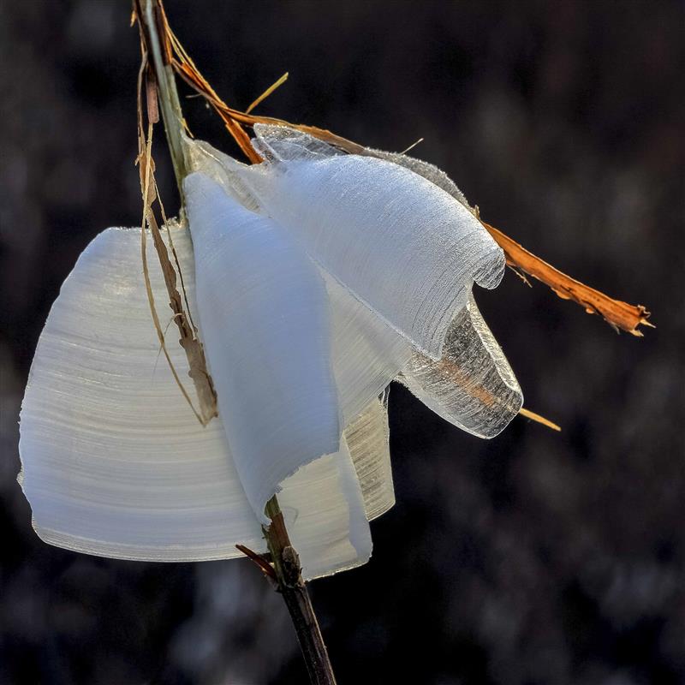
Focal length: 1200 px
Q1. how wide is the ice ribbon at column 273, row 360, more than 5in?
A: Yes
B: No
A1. B

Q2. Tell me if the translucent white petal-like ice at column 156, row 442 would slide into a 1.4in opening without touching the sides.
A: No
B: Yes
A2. A

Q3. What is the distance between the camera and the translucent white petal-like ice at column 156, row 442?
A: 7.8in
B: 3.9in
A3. A

